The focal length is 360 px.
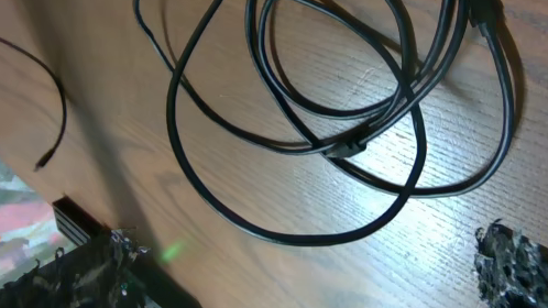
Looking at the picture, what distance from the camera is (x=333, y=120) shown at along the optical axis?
9.23 inches

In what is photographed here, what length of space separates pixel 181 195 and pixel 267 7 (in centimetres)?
22.7

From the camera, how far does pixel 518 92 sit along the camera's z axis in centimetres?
16.6

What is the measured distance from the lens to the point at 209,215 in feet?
1.19

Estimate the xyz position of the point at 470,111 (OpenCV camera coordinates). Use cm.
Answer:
(10.4, -2.2, 18.3)

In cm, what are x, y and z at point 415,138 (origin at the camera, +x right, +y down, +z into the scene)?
(8.3, -0.9, 20.6)

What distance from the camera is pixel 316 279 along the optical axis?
308 millimetres

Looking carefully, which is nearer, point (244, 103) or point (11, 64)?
point (244, 103)

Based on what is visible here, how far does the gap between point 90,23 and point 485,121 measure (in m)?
0.36

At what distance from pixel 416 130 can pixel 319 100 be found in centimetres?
6.6

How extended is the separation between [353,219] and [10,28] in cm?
49.2

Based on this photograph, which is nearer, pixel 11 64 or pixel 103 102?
pixel 103 102

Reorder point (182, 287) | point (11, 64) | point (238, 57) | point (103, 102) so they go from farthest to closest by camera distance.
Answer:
point (11, 64), point (182, 287), point (103, 102), point (238, 57)

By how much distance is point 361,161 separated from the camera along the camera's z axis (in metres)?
0.23

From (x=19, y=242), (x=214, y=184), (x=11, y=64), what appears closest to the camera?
(x=214, y=184)

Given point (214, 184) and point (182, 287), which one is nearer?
point (214, 184)

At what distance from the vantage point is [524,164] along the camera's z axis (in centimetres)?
17.7

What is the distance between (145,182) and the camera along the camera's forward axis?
1.355ft

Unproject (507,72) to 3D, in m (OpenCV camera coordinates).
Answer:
(0.109, -0.038, 0.158)

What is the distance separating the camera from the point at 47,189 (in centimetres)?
61.7

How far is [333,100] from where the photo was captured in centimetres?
22.9

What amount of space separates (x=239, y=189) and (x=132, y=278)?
0.27 m

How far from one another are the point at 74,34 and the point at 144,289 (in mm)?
322
